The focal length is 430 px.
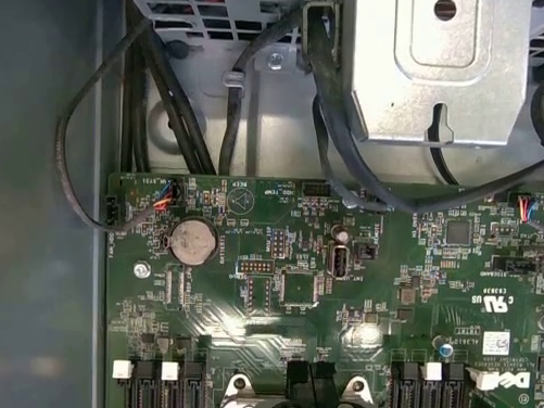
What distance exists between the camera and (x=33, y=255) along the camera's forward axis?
5.56 inches

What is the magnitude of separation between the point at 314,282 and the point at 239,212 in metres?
0.048

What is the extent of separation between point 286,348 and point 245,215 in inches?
2.58

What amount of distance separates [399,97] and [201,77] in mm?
125

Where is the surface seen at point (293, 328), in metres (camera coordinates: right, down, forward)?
(0.010, 0.058, 0.201)

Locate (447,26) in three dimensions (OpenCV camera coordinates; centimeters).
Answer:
(4.7, -4.8, 11.5)

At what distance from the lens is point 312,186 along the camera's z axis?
0.646 ft

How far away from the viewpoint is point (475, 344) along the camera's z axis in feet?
0.660

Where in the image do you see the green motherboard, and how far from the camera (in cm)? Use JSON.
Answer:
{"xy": [268, 229], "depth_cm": 19.9}

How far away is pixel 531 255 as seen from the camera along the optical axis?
200 millimetres

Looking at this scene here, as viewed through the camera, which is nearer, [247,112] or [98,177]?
[98,177]

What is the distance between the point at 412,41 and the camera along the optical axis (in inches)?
4.51

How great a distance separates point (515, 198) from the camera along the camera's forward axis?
18.5 centimetres

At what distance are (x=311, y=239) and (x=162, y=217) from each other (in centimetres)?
6.9

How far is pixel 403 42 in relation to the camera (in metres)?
0.115

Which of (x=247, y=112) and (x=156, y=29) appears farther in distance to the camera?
(x=247, y=112)

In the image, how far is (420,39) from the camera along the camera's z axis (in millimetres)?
115
